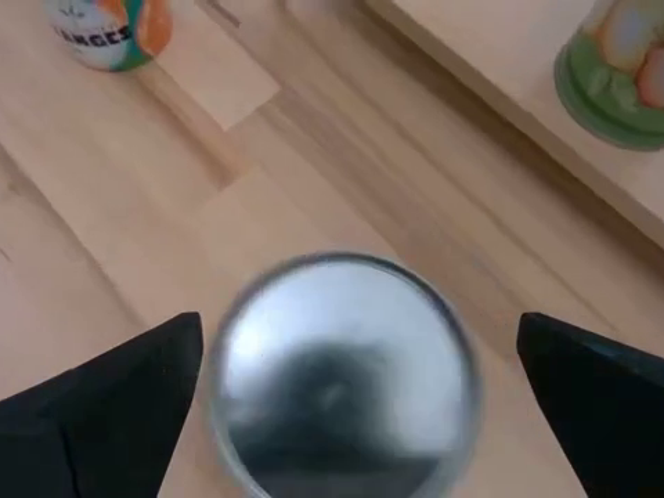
| pixel (552, 306) depth value (cm) | 21.8 |
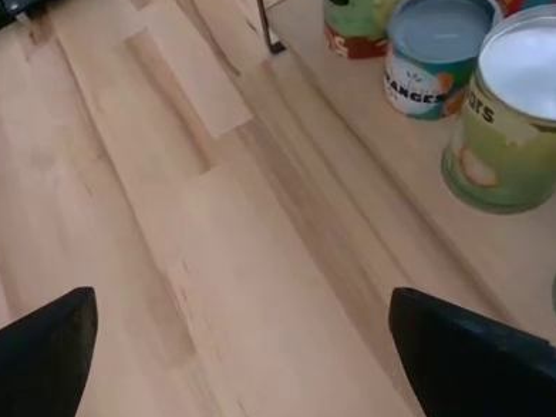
| pixel (185, 154) depth value (cm) | 42.0 |
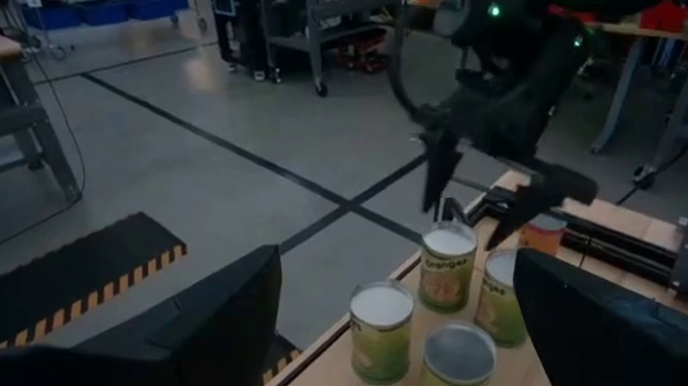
| pixel (337, 258) depth value (cm) | 204.9 |
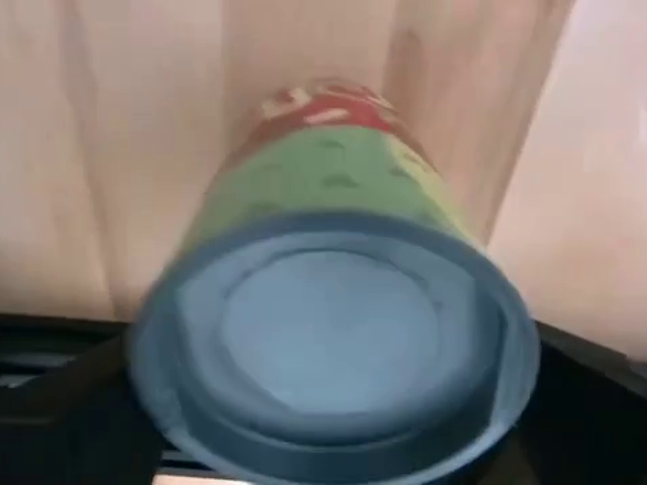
| pixel (363, 458) depth value (cm) | 8.8 |
